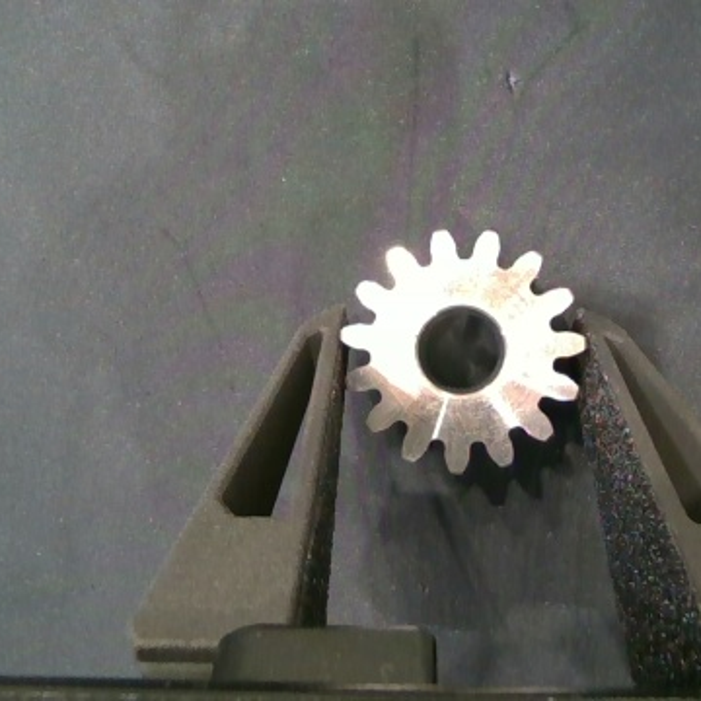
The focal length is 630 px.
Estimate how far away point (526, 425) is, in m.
0.11
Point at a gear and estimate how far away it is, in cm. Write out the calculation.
Position in the image: (468, 386)
Edges: (445, 229), (479, 441)
Size in the image = √((479 − 445)² + (441 − 229)²) = 215 px
Actual size ≈ 3.9 cm
Depth = focal length × actual size ÷ size in the image = 630 × 3.9 ÷ 215 = 11.4 cm
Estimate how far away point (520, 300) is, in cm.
11.5
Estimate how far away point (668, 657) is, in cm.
7.6
